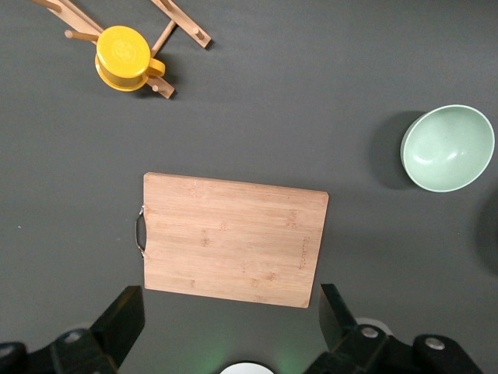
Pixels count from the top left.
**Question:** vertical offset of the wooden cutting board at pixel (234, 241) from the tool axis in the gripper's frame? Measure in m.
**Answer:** It's 0.067 m down.

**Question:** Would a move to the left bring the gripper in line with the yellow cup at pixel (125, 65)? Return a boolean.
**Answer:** true

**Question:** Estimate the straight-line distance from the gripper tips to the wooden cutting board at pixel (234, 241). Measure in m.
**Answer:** approx 0.399 m

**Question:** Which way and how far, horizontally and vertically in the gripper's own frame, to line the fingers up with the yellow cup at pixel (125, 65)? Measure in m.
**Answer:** It's 0.155 m left and 0.205 m up.

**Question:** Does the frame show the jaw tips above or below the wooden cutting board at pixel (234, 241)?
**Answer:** In the frame, the jaw tips are below the wooden cutting board at pixel (234, 241).

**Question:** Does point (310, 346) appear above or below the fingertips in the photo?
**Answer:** Point (310, 346) appears below the fingertips in the photo.

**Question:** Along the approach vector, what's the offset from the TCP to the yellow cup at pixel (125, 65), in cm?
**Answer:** About 24.8 cm, forward only.

